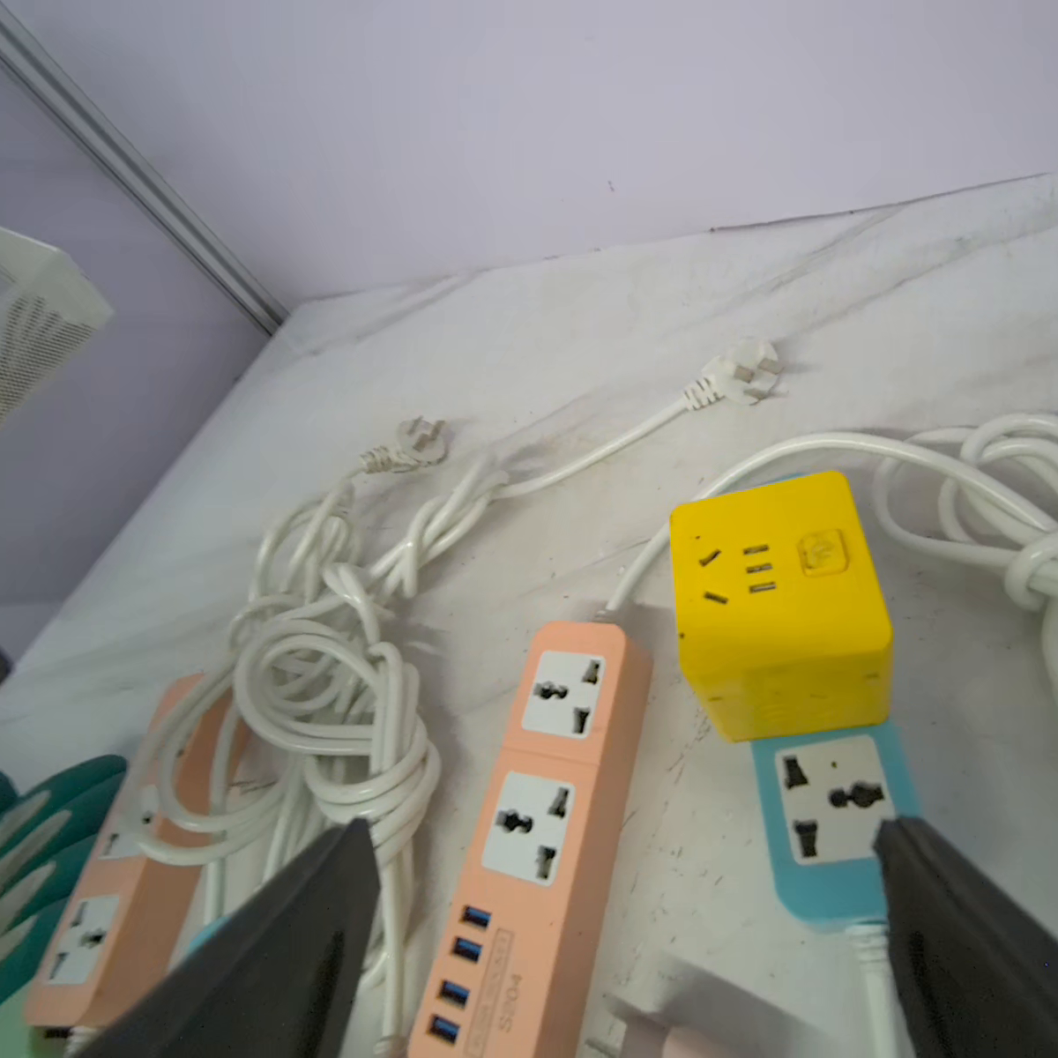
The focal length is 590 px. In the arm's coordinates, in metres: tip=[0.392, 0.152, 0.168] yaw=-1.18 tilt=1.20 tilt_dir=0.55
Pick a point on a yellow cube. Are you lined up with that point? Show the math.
Yellow cube: at (782, 619)
Where the gripper would land, going straight down: (788, 966)
Gap right in the picture ≈ 0.027 m
Gap up in the picture ≈ 0.067 m
Picture right, in the arm's axes = (cos(yaw), sin(yaw)) = (cos(-1.18), sin(-1.18)) = (0.381, -0.925)
Picture up, in the arm's axes = (-sin(yaw), cos(yaw)) = (0.925, 0.381)
Move = gap right × picture right + gap up × picture up = 0.027 × (0.381, -0.925) + 0.067 × (0.925, 0.381) = (0.072, 0.001) m
New position = tip + move = (0.392, 0.152) + (0.072, 0.001) = (0.464, 0.153) m
Distance to move = √(0.072² + 0.001²) = 0.072 m
Lined up (within 0.02 m)? 0.072 ≥ 0.02, so no
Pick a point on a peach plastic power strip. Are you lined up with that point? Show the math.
Peach plastic power strip: at (517, 938)
Where the gripper would land, going straight down: (788, 966)
Gap right in the picture ≈ -0.090 m
Gap up in the picture ≈ 0.008 m
Picture right, in the arm's axes = (cos(yaw), sin(yaw)) = (cos(-1.18), sin(-1.18)) = (0.381, -0.925)
Picture up, in the arm's axes = (-sin(yaw), cos(yaw)) = (0.925, 0.381)
Move = gap right × picture right + gap up × picture up = -0.090 × (0.381, -0.925) + 0.008 × (0.925, 0.381) = (-0.027, 0.086) m
New position = tip + move = (0.392, 0.152) + (-0.027, 0.086) = (0.365, 0.238) m
Distance to move = √((-0.027)² + 0.086²) = 0.090 m
Lined up (within 0.02 m)? 0.090 ≥ 0.02, so no
